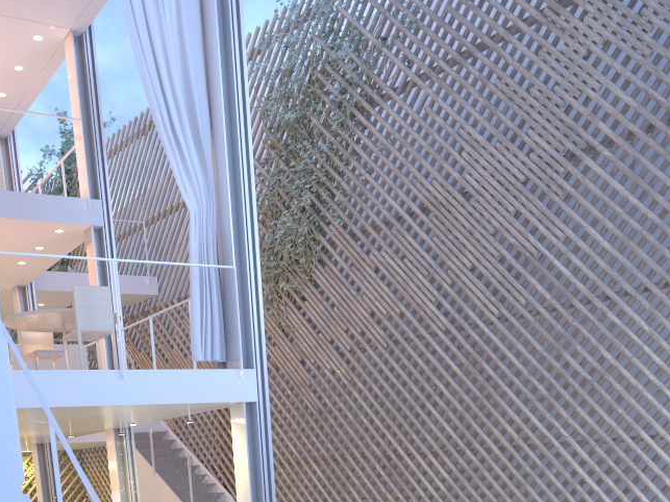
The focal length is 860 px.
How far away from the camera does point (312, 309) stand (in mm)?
6982

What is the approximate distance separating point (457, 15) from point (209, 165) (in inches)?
82.0

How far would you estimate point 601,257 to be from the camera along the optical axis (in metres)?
5.26

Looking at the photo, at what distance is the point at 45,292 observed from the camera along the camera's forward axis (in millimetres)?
8156

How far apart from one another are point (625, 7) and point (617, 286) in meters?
1.78

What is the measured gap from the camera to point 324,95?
7107 millimetres

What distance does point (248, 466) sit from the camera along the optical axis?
4.51 metres

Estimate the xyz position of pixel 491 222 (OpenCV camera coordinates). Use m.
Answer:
(0.93, -0.14, 5.83)

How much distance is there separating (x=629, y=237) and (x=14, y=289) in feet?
16.7

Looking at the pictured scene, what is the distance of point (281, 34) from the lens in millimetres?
7549

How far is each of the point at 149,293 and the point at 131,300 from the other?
11.3 inches

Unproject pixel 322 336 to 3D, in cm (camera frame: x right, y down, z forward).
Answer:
(-8, 59, 686)

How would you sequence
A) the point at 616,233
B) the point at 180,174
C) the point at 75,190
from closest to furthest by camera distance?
the point at 180,174 → the point at 616,233 → the point at 75,190

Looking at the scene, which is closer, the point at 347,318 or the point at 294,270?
the point at 347,318

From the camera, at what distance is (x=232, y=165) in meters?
4.93

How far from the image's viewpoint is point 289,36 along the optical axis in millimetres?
7558

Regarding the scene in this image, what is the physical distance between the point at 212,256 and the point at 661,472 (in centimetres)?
263

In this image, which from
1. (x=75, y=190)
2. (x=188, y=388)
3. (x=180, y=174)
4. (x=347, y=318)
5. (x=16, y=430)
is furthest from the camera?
(x=75, y=190)

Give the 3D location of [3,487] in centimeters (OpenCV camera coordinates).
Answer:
(-79, 51, 199)

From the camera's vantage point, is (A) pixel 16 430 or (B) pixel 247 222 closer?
(A) pixel 16 430

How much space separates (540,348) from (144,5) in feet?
8.94

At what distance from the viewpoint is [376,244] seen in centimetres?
866

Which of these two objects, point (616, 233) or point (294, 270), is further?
point (294, 270)
